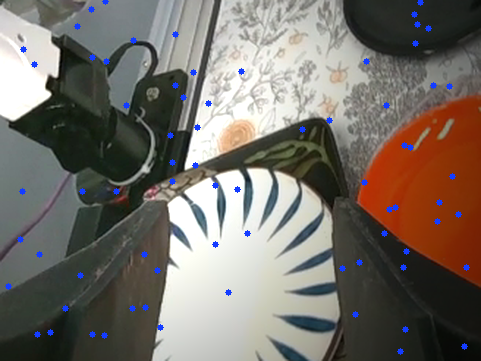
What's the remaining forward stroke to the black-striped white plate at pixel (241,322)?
75 millimetres
